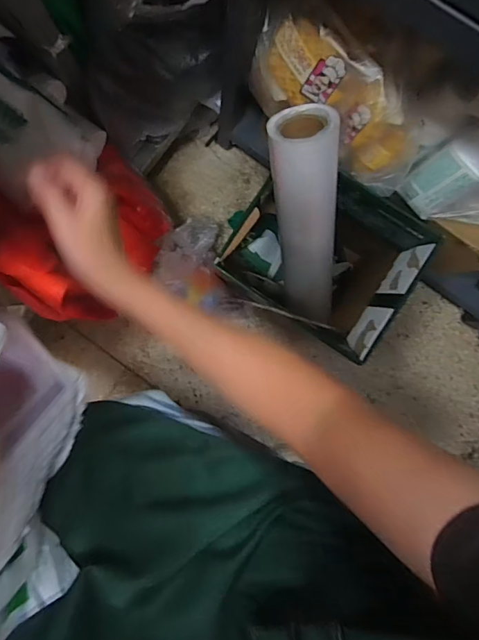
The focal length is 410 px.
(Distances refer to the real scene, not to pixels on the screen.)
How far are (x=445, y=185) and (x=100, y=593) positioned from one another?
1.879ft

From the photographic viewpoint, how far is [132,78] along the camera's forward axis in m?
0.477

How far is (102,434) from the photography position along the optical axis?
505 millimetres

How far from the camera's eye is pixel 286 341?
2.558 ft

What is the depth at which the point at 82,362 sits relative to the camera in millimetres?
752

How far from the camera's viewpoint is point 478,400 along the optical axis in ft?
2.681

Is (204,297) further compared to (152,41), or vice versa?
(204,297)

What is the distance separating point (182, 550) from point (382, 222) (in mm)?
432

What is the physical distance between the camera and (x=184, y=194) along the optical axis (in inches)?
29.33

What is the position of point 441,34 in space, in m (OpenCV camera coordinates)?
(0.182, -0.270, 0.391)

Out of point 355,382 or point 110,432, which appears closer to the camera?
point 110,432

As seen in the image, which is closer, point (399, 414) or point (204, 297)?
point (204, 297)

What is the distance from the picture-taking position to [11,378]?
40.1cm

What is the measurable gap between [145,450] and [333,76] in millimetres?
454

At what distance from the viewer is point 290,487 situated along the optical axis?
0.475 meters

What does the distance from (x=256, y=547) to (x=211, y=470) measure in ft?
0.276

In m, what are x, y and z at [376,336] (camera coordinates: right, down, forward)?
(0.148, 0.011, 0.516)

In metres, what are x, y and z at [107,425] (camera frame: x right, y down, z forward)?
(-0.171, 0.125, 0.511)

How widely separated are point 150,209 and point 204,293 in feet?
0.514

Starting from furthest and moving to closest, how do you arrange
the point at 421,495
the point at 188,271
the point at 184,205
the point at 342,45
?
the point at 184,205 > the point at 188,271 > the point at 342,45 > the point at 421,495

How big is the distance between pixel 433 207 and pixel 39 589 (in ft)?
1.989

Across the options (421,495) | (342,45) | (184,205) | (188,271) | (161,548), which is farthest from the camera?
(184,205)

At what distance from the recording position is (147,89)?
0.495 metres
